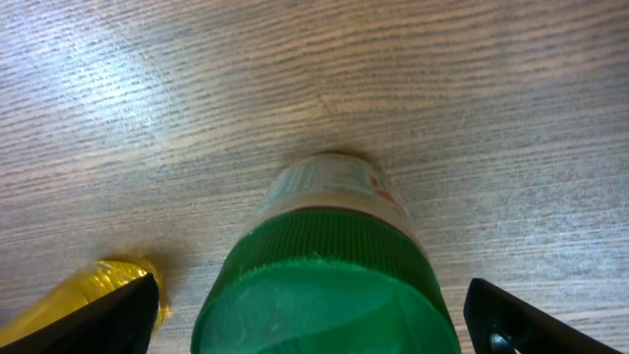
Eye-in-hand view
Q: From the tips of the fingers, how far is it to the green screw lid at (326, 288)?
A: About 28 millimeters
